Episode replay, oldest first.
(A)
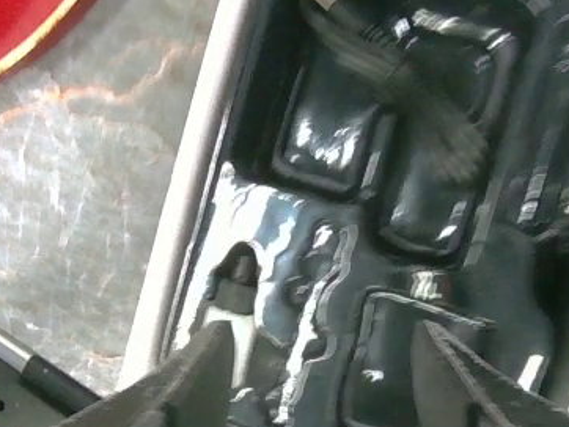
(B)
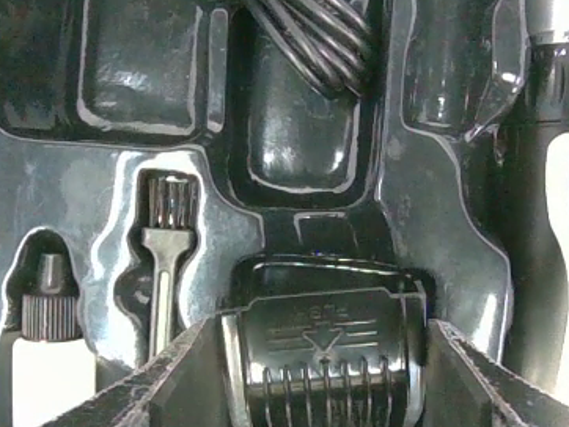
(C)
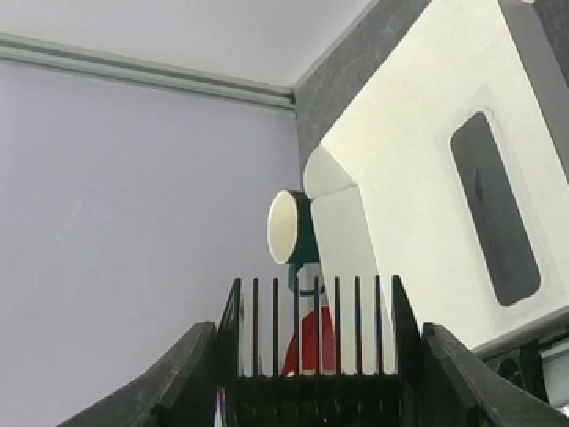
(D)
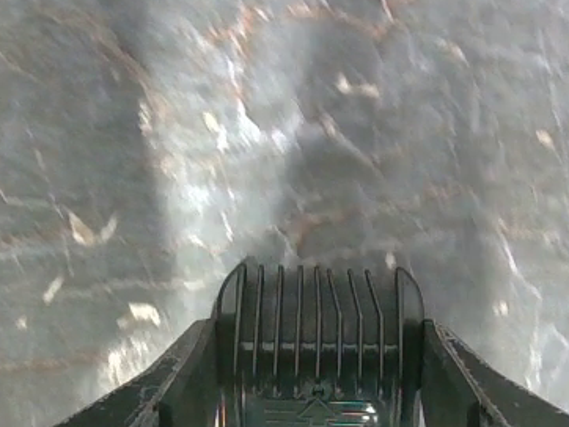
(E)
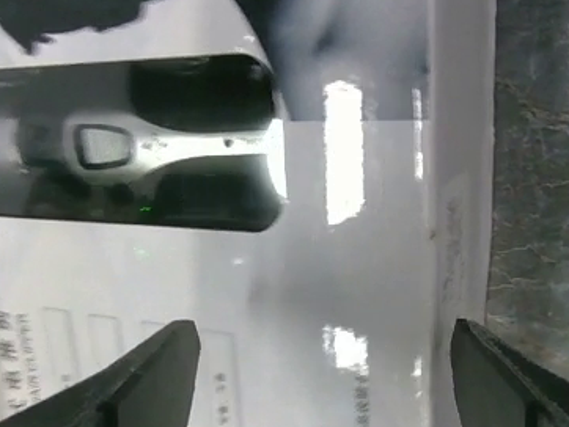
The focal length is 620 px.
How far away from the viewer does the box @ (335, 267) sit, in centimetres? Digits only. 15.2
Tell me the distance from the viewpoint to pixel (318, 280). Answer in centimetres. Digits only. 15.5
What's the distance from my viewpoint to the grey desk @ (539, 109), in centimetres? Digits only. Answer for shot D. 13.6
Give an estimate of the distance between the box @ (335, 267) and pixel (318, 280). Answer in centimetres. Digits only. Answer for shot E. 0.6
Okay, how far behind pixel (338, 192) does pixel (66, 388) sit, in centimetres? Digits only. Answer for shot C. 16.0
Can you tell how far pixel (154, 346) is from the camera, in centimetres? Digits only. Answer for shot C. 84.6
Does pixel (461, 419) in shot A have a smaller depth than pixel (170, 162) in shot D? yes
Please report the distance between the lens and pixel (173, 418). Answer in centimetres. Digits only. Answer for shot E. 12.7
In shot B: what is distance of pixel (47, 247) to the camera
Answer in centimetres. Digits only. 16.2
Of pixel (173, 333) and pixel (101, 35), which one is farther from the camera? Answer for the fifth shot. pixel (101, 35)
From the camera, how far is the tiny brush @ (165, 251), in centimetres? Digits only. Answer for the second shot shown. 15.9
